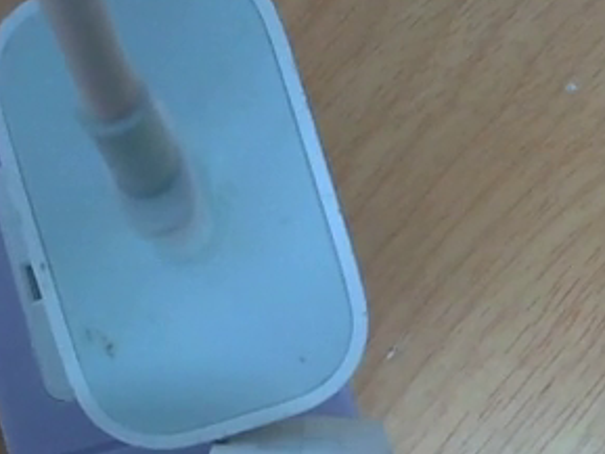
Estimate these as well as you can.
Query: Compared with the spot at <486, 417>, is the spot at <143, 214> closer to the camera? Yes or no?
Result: Yes.
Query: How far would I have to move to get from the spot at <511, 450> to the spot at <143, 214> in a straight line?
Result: Around 9.9 cm.
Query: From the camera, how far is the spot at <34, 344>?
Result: Around 10.8 cm.
